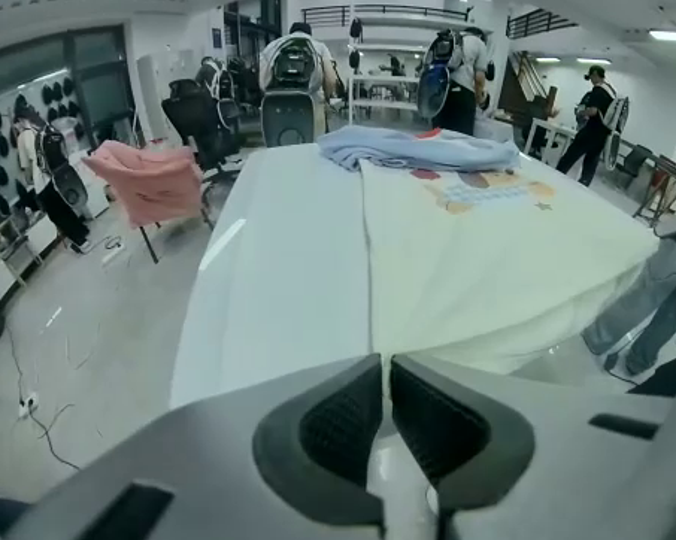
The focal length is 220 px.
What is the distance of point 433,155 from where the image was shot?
0.36 meters

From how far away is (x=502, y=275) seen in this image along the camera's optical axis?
0.18 meters

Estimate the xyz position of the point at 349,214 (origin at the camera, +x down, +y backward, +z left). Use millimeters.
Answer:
(-73, -286, -14)

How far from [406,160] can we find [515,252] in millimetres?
266

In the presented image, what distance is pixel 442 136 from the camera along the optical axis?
0.51 metres

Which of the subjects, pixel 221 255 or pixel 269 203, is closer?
pixel 221 255

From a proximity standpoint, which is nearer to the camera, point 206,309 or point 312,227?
point 206,309

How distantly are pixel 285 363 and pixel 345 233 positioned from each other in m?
0.15

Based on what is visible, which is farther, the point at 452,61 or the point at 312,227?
the point at 452,61

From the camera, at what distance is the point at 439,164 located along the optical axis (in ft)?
1.21

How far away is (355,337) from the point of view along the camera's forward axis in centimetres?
17.0

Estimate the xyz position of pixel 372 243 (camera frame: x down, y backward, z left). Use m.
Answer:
(-0.028, -0.239, -0.037)

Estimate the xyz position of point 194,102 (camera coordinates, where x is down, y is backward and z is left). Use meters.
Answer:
(-1.273, -1.402, 1.202)

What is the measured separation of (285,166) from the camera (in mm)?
434

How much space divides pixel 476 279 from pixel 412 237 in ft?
0.28

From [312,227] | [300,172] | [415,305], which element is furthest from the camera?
[300,172]

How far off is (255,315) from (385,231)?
160 mm

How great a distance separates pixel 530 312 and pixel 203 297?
29.9 cm

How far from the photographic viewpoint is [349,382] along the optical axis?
3.37 inches

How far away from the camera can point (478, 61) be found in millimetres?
1096

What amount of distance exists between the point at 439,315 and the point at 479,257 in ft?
0.32

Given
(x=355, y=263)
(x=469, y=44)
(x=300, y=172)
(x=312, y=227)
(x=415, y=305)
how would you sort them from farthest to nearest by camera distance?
(x=469, y=44) > (x=300, y=172) > (x=312, y=227) > (x=355, y=263) > (x=415, y=305)

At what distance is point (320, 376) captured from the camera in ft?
0.30
